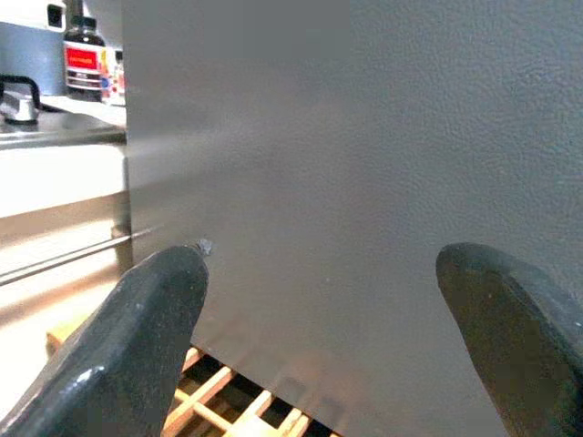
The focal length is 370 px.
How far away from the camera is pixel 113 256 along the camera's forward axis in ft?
1.264

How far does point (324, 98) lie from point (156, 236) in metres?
0.208

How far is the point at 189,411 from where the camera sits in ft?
0.958

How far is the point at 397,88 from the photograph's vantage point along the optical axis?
19.5cm

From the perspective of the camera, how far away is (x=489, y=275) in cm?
7.8

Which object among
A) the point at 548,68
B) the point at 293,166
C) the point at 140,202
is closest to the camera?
the point at 548,68

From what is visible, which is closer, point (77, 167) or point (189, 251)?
point (189, 251)

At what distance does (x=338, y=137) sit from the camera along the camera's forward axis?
219mm

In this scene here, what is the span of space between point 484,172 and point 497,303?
12.8 centimetres

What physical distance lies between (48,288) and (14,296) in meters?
0.027

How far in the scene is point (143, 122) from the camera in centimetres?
30.4

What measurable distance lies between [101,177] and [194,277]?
0.307 meters

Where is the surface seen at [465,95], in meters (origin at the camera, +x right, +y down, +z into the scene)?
(0.082, -0.061, 0.179)

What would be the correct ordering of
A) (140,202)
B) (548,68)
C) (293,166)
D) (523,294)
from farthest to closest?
1. (140,202)
2. (293,166)
3. (548,68)
4. (523,294)

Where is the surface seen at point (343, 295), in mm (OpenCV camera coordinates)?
(32, 50, 247)

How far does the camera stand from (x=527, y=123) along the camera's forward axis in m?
0.169

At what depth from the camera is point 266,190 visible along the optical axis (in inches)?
10.09

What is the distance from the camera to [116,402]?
57 mm

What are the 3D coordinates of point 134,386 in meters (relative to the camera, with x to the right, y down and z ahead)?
(-0.027, 0.028, 0.061)

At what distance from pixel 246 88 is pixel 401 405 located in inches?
9.27

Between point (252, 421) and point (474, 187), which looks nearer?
point (474, 187)
